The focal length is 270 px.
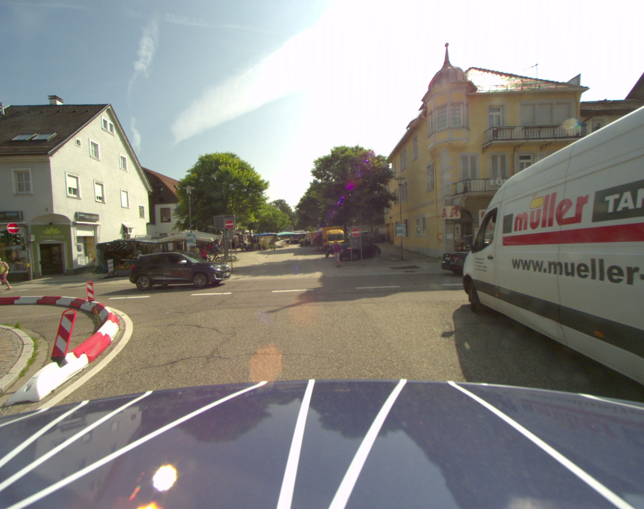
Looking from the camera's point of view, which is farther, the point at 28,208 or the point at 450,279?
the point at 28,208

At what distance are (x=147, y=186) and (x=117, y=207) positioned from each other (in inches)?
240

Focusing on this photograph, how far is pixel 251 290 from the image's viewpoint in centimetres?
1097

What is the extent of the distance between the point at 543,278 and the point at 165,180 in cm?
3597

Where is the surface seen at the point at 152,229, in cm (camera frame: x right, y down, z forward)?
(-1943, -280, 3002)

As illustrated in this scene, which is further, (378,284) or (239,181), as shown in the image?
(239,181)

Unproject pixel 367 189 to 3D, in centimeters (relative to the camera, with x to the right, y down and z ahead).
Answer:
(384, -556, 2315)

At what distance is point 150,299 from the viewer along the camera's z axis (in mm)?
9777

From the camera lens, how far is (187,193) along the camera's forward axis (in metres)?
20.3

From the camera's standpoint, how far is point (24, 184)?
15.7 metres

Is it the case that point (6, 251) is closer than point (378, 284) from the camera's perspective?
No

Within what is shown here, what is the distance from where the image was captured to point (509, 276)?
13.4 feet

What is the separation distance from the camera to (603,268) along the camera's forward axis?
2.44 meters

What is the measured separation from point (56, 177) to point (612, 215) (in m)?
23.9

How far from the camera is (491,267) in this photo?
4.77 meters

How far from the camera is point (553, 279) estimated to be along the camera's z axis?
3.10 metres

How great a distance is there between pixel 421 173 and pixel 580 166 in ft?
65.8

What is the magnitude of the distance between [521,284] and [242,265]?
787 inches

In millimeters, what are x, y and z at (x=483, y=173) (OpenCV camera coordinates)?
(10201, -5153, 17412)

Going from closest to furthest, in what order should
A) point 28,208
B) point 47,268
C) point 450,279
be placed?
point 450,279 < point 28,208 < point 47,268

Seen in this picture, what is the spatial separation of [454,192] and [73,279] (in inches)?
982

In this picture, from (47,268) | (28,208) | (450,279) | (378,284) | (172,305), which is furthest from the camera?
(47,268)

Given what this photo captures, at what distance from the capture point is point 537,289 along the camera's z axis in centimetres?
344
